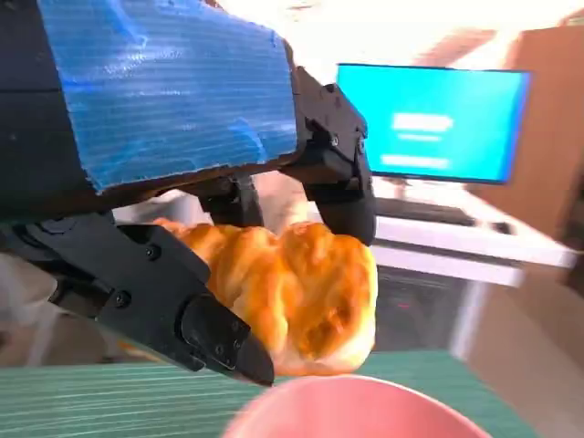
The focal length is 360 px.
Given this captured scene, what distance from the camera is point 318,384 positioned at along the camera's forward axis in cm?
29.5

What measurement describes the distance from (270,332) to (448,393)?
0.396 meters

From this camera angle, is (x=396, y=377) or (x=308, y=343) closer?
(x=308, y=343)

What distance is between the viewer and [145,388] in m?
0.375

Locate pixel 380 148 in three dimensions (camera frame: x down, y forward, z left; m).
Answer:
(-0.212, 1.040, -0.262)

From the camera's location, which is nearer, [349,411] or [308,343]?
[308,343]

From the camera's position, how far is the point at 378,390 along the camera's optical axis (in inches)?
11.67

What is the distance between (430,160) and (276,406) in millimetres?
920

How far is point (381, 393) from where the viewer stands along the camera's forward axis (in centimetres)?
29.5

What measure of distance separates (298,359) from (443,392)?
1.243 ft

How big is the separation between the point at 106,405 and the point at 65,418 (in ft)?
0.111

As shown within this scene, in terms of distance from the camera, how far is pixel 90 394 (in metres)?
0.358

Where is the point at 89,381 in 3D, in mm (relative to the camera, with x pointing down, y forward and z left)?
(169, 374, 212)

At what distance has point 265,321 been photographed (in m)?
0.124

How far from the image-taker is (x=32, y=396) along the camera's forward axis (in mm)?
346

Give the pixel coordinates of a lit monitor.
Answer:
(430, 123)

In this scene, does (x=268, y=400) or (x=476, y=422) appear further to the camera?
(x=476, y=422)

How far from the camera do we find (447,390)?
430mm
